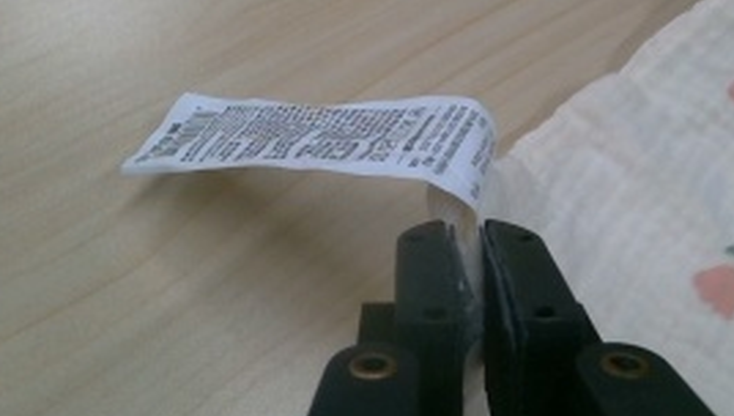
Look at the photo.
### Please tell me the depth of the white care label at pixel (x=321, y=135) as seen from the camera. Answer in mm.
117 mm

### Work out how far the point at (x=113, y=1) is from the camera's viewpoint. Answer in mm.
184 mm

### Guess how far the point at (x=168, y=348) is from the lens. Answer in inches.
5.1 in

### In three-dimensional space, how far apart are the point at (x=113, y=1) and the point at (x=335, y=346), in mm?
125 mm

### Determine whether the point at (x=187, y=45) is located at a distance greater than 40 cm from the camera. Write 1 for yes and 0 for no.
0

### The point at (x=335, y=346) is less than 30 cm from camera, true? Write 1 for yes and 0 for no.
1

